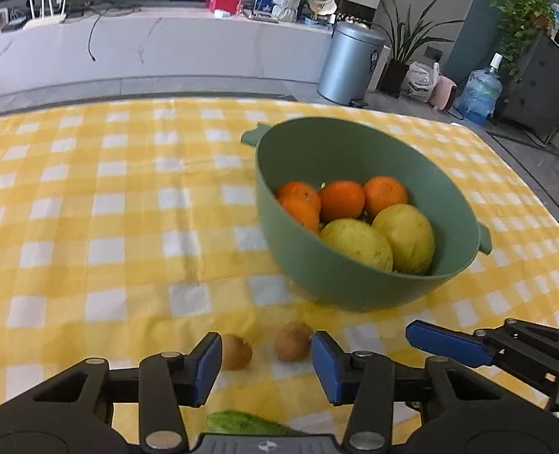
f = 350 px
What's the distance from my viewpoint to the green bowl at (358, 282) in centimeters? The depth is 20.8 centimeters.
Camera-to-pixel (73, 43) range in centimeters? I'd say 114.7 centimeters.
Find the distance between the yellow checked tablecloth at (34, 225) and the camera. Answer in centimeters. Looks like 24.9 centimeters.
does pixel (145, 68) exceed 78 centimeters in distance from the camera Yes
